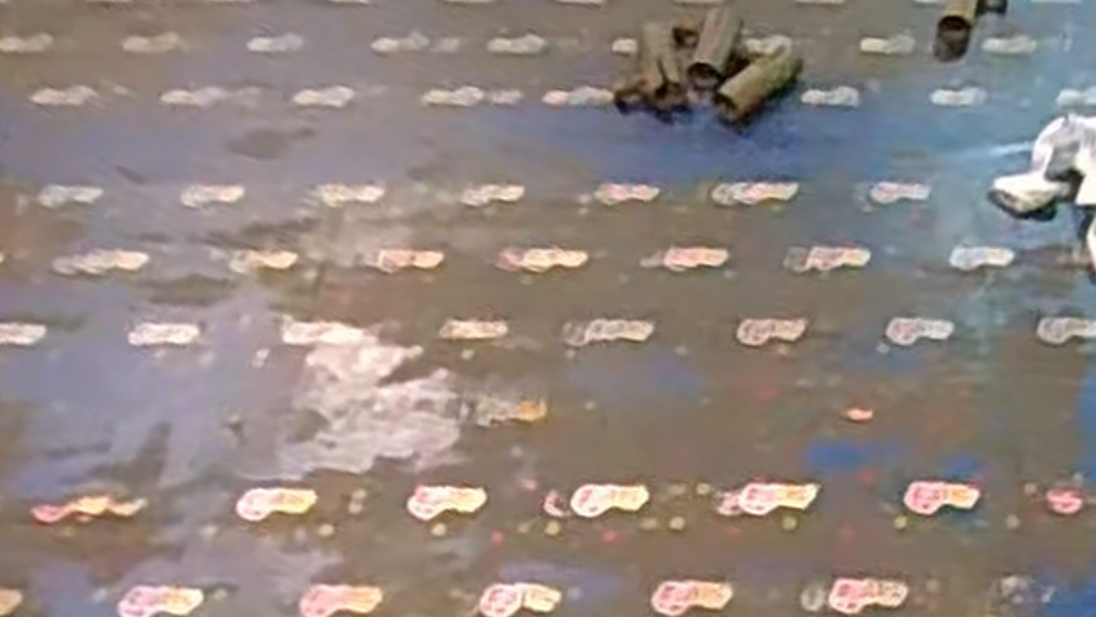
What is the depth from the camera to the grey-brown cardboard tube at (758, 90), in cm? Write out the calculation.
Edges: (719, 113), (801, 54)
Actual size across the view ~ 5.9 cm
Apparent size = sqrt((801 - 719)**2 + (113 - 54)**2) = 101 px
Focal length ~ 1440 px
Distance = focal length * actual size / apparent size = 1440 * 5.9 / 101 = 84.1 cm
